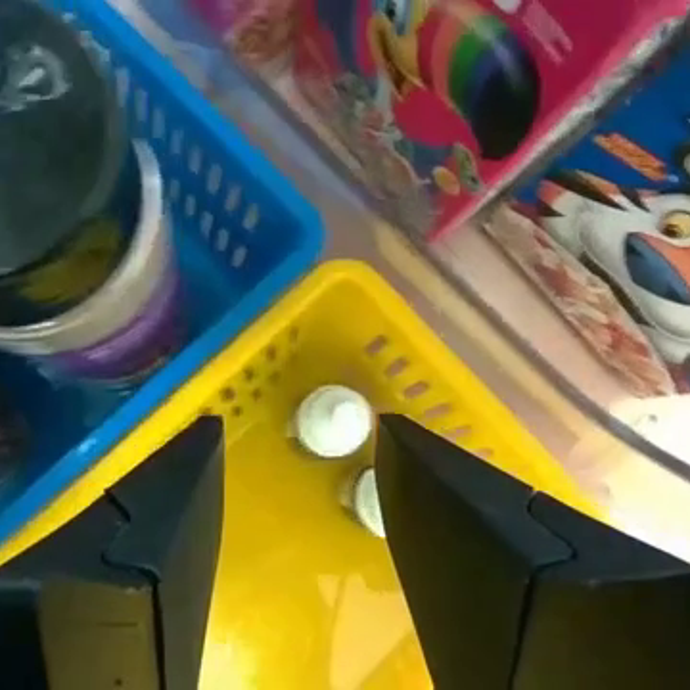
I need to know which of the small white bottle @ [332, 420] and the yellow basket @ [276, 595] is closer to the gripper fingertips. Closer one's the small white bottle.
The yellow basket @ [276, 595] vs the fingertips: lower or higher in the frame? In the frame, the yellow basket @ [276, 595] appears lower than the fingertips.
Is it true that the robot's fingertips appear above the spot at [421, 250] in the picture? No.
